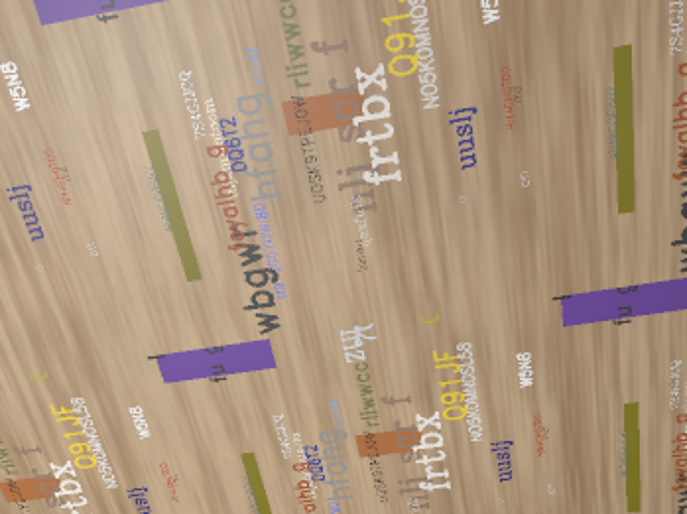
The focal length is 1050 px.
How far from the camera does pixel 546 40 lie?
0.453 metres

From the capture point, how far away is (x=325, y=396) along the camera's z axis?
56.6cm

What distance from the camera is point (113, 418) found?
1.869 ft

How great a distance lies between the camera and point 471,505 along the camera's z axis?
2.029ft

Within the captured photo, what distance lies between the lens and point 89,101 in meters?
0.458
